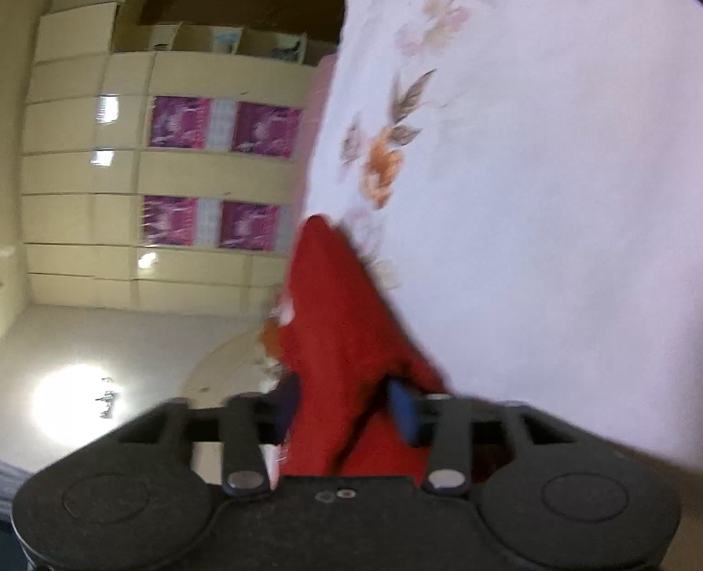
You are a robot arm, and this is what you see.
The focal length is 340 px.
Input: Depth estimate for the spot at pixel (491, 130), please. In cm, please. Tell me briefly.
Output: Relative to the camera, the spot at pixel (491, 130) sits at a depth of 11.6 centimeters.
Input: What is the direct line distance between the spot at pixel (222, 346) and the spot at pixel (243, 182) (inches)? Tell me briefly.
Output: From the spot at pixel (222, 346) to the spot at pixel (243, 182) it is 48.7 inches.
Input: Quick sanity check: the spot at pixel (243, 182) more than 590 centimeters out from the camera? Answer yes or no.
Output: no
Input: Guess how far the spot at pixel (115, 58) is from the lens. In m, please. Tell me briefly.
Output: In camera coordinates, the spot at pixel (115, 58) has a depth of 1.618 meters.
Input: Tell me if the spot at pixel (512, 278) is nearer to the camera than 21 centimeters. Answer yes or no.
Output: yes
